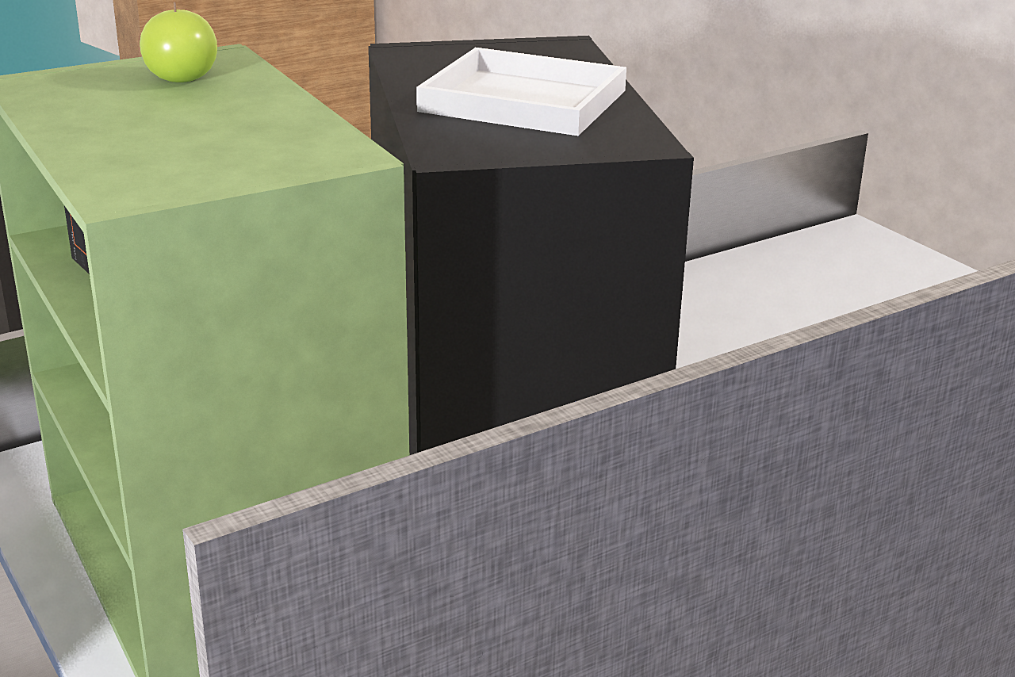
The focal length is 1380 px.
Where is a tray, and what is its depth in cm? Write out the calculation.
Position in the image: (525, 86)
Edge pixels: (429, 78), (612, 102)
Size in the image = √((612 - 429)² + (102 - 78)²) = 185 px
Physical size ≈ 21.8 cm
Distance from the camera = focal length × physical size / size in the image = 1380 × 21.8 / 185 = 162.6 cm
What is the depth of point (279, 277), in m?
1.305
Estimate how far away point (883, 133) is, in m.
3.633
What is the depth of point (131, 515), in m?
1.335
